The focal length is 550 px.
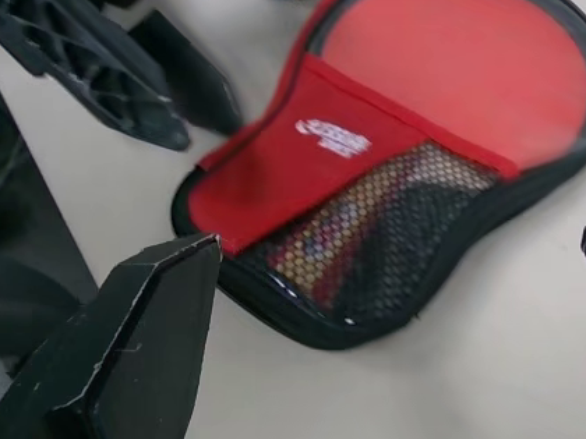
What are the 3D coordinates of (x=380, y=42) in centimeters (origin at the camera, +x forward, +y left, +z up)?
(30.2, -4.9, 9.9)

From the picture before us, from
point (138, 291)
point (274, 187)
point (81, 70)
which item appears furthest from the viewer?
point (274, 187)

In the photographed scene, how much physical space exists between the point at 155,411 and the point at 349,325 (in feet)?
0.53

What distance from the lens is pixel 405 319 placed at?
227 mm

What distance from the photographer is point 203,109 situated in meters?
0.27

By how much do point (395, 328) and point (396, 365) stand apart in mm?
19

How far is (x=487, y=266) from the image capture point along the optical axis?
262 millimetres

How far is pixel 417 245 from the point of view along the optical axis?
23.8cm

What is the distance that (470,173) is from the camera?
255 mm

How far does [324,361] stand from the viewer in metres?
0.24

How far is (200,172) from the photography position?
25.8 cm

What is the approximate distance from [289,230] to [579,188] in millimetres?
163

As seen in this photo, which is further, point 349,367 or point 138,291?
point 349,367

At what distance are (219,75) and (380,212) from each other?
0.350 ft

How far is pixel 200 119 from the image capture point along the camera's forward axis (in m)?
0.27

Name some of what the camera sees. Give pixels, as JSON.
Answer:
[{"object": "table tennis paddle", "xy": [470, 41]}]

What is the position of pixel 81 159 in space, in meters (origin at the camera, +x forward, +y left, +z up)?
(0.274, 0.102, 0.029)

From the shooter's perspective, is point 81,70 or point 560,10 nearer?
point 81,70
